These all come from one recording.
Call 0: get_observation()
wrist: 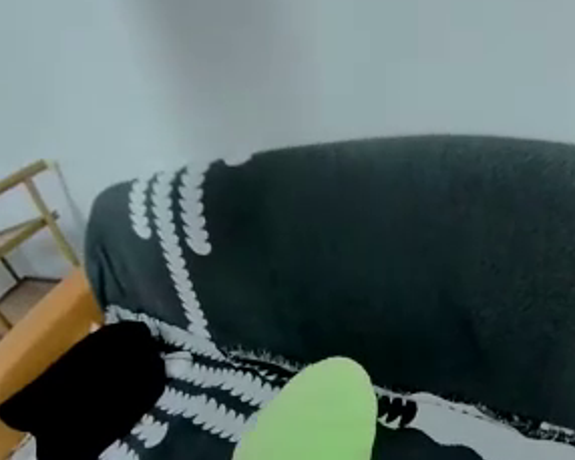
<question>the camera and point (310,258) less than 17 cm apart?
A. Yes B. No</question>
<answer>B</answer>
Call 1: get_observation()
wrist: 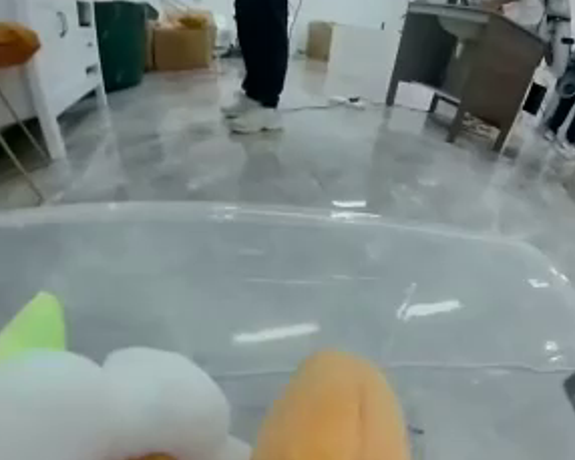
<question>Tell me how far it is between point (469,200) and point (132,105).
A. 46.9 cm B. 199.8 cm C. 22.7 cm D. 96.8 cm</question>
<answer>B</answer>
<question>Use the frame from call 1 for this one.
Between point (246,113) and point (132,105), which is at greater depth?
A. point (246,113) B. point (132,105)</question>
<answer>B</answer>
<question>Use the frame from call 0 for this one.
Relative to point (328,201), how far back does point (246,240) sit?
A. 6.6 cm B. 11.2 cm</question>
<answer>A</answer>
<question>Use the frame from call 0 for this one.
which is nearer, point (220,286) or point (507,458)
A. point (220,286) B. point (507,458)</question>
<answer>B</answer>
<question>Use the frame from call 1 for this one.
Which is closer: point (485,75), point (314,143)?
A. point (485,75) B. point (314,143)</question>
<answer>B</answer>
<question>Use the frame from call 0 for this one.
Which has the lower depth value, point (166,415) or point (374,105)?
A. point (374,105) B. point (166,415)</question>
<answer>A</answer>
